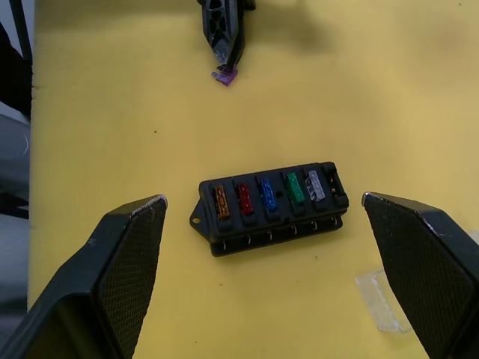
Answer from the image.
In the real world, the longest dimension of the small black slotted fuse box is about 9.9 centimeters.
Edge to edge, the small black slotted fuse box spans 4.6 centimeters.
Between the purple fuse at 225,75 and the green fuse at 295,192, the distance is 12.4 centimeters.
